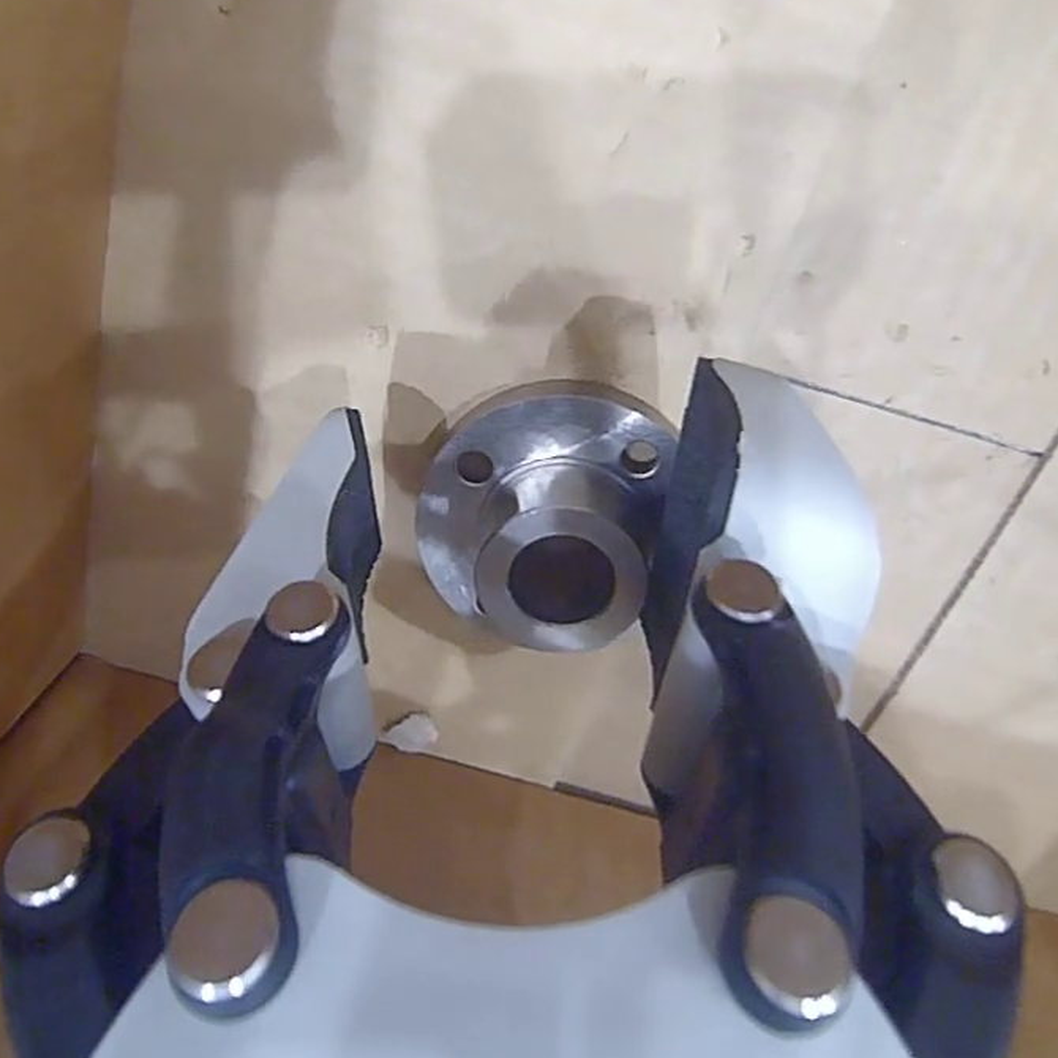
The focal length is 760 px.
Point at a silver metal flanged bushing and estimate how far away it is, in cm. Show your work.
Location: (537, 510)
Edges: (511, 642), (566, 381)
Span in the image = √((566 − 511)² + (642 − 381)²) = 267 px
Actual span ≈ 4.9 cm
Distance = focal length × actual span ÷ span in the image = 760 × 4.9 ÷ 267 = 13.9 cm
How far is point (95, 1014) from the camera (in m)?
0.059
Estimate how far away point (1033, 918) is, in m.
0.187
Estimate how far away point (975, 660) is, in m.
0.156
